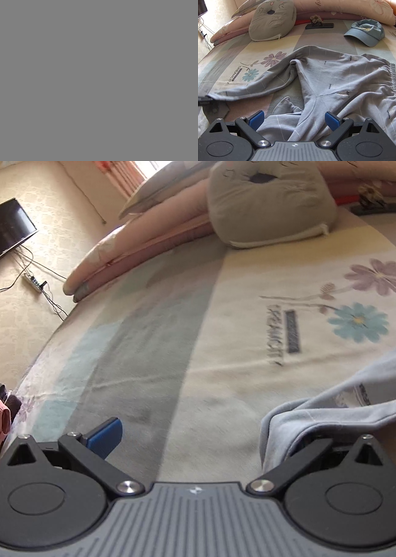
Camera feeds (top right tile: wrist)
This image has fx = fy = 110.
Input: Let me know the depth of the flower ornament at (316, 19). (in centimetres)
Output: Approximately 51.9 cm
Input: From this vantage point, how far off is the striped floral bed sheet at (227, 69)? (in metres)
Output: Approximately 0.449 m
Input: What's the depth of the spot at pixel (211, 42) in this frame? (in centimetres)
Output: Approximately 101.8 cm
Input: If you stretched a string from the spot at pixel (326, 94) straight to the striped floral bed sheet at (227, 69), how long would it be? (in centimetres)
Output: Approximately 47.7 cm
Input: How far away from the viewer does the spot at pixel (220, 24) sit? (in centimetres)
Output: Approximately 152.2 cm
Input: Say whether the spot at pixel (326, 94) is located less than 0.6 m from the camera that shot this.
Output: Yes
